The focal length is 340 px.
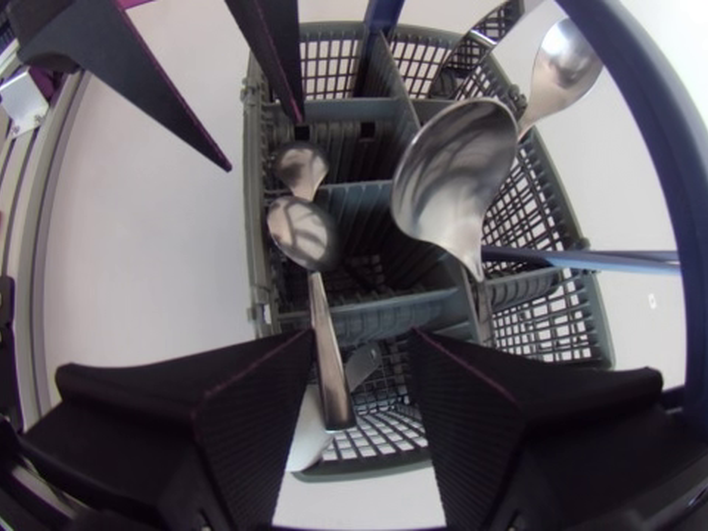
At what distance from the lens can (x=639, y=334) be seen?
260 millimetres

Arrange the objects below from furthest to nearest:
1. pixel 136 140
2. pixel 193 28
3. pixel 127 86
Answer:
pixel 193 28 → pixel 136 140 → pixel 127 86

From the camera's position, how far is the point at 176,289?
0.216 meters

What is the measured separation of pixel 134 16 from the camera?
297 mm

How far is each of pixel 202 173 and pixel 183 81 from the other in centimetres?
12.3

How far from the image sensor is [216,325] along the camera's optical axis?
8.41 inches

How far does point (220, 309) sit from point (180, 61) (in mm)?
273

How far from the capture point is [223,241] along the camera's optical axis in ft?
0.758

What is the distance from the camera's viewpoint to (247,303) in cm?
22.1

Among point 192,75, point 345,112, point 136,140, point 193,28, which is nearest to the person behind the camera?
point 345,112

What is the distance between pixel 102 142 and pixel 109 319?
6.77 inches

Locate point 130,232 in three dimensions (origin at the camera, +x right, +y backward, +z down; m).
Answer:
(-0.176, -0.221, -0.024)

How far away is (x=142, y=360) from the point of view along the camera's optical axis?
19.7 centimetres

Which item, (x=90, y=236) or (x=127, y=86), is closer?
(x=127, y=86)

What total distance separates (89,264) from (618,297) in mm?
491

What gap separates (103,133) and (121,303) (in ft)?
0.574

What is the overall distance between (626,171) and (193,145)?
487 mm

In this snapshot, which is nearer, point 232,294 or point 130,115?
point 232,294

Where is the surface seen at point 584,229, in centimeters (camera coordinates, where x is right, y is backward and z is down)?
(23.6, -28.4, -3.4)

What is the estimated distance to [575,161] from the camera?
1.023ft

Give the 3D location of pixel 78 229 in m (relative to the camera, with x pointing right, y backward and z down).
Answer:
(-0.235, -0.214, -0.027)

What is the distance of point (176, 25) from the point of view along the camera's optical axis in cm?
29.5
